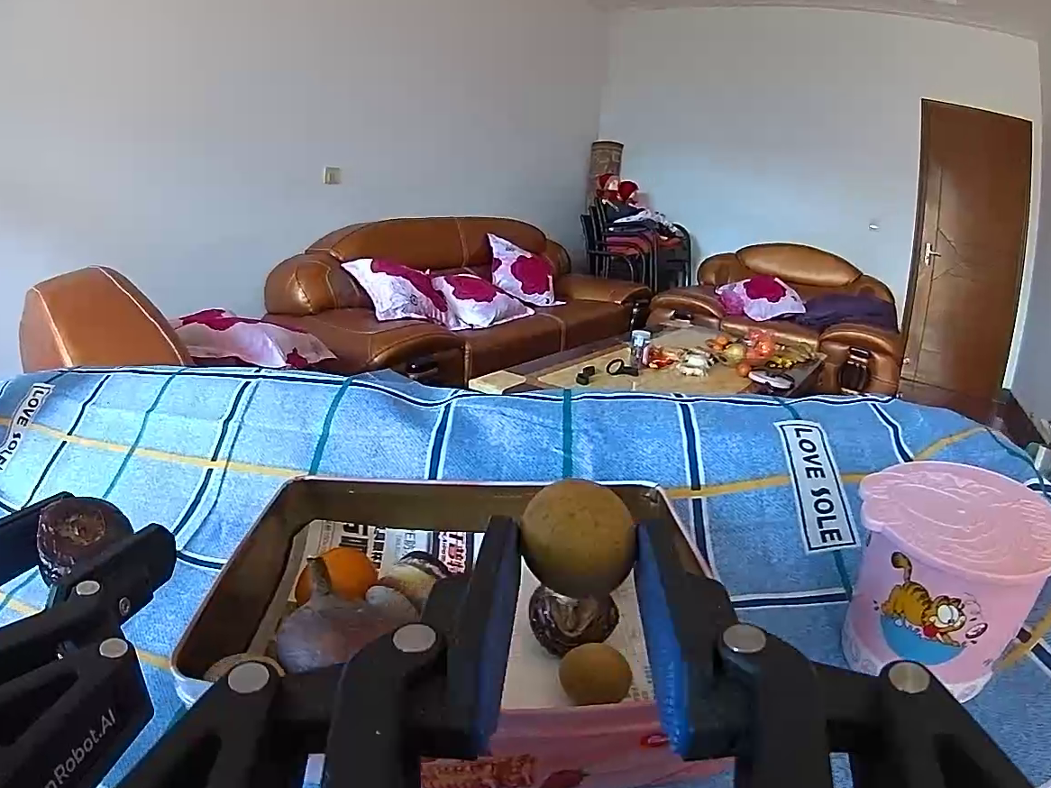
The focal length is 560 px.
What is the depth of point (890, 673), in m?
0.063
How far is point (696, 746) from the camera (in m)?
0.063
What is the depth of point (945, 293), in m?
3.317
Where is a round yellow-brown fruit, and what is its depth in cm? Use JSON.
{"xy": [577, 530], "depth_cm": 11.2}
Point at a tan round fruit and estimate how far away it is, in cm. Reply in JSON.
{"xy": [592, 673], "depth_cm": 19.1}
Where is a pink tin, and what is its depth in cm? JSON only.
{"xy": [963, 550], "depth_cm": 16.4}
